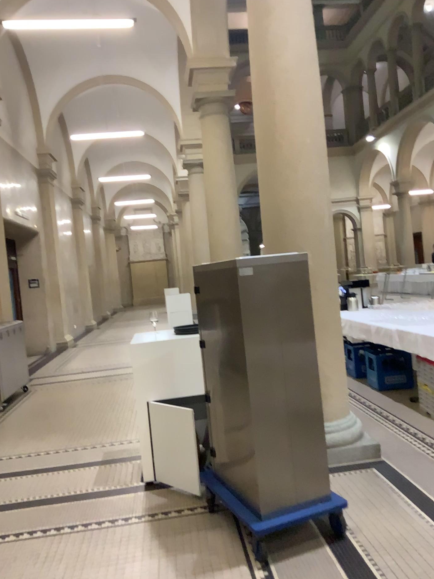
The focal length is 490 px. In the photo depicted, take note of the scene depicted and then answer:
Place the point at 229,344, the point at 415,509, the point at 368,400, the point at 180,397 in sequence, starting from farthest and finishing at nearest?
the point at 368,400 > the point at 180,397 > the point at 415,509 > the point at 229,344

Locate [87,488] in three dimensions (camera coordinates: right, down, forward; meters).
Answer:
(-0.91, 1.40, 3.47)

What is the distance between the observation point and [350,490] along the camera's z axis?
3.06 meters

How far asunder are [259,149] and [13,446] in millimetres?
3541

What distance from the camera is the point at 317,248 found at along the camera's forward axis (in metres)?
3.60

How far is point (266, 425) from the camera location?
96.6 inches

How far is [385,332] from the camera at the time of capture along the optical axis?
484 centimetres

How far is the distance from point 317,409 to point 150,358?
1288mm

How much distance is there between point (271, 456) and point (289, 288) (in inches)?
33.3

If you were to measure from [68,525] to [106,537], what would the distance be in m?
0.31

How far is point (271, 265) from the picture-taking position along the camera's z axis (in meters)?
2.48

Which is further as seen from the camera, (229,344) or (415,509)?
(415,509)

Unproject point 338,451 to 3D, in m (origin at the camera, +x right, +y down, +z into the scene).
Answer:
(0.86, 1.15, 3.49)

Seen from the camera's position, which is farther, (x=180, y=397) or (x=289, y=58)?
(x=289, y=58)

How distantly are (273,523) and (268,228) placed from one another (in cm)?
200

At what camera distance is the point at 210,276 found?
8.89 feet

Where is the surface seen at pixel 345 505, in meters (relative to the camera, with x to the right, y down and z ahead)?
(0.75, 1.25, 2.86)

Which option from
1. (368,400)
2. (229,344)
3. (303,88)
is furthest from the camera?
(368,400)

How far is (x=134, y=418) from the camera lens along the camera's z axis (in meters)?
4.94

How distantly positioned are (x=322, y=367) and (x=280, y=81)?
6.86 ft

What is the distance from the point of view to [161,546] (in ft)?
8.60

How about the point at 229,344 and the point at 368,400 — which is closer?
the point at 229,344

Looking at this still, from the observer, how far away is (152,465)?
137 inches
